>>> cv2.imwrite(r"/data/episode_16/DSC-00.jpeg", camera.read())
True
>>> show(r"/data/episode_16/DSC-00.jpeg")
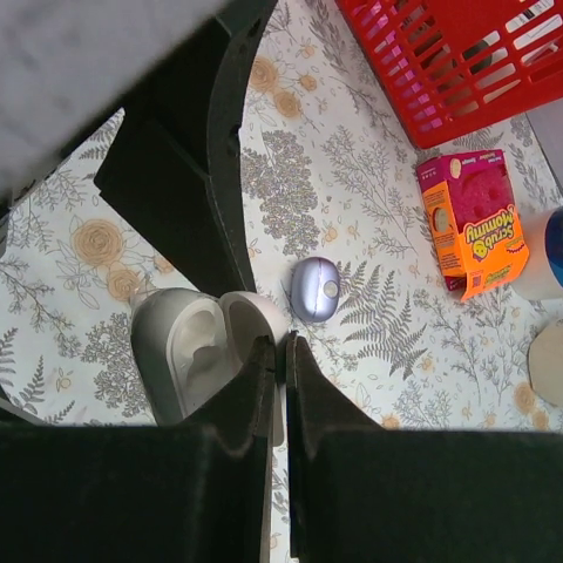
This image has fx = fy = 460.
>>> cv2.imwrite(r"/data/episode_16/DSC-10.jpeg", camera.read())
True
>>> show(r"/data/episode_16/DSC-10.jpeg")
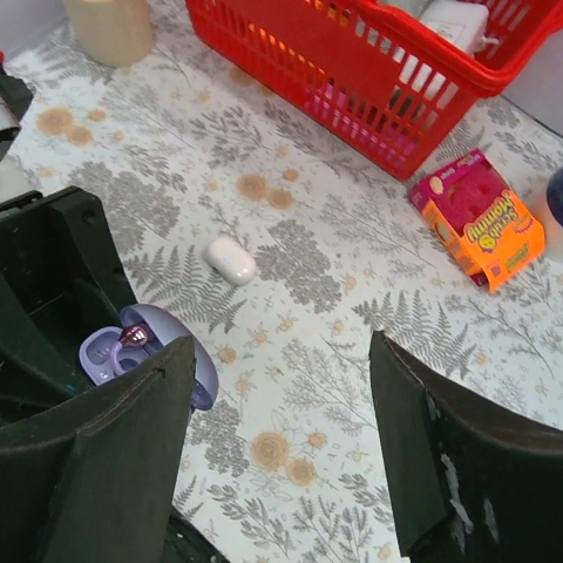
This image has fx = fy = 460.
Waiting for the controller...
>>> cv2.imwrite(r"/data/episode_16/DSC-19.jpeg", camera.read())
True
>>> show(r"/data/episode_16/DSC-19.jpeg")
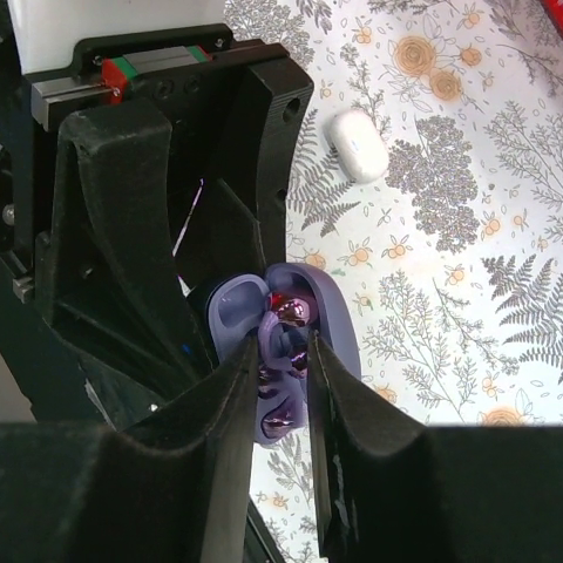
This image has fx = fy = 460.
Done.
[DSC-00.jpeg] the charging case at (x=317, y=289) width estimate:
4.8 cm
